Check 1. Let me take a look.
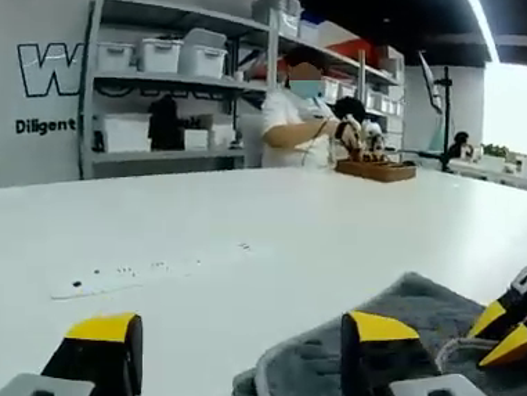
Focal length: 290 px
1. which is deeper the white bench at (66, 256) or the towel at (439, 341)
the white bench
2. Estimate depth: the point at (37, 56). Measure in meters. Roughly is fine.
1.6 meters
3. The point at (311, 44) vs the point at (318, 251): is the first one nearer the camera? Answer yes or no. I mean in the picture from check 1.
no
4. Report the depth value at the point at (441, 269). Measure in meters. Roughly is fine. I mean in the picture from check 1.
0.4 meters
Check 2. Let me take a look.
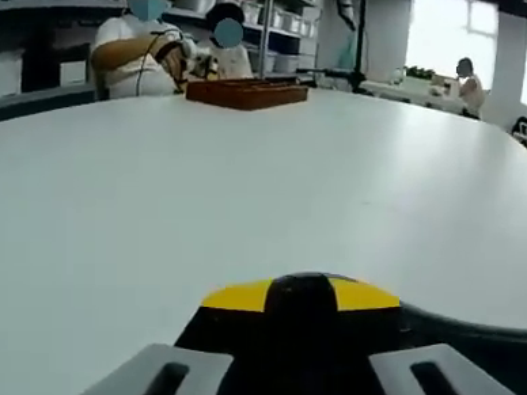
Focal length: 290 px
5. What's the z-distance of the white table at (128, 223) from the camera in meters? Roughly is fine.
0.2 meters
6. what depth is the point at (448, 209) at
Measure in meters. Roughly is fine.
0.3 meters
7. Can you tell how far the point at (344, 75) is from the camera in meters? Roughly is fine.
1.5 meters
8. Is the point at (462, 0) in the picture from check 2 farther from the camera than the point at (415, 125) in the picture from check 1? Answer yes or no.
no
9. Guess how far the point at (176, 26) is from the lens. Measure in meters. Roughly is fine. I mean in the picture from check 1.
2.2 meters
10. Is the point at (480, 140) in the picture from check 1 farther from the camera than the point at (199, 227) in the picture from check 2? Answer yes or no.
yes
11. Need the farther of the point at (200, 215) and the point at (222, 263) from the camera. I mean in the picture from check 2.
the point at (200, 215)
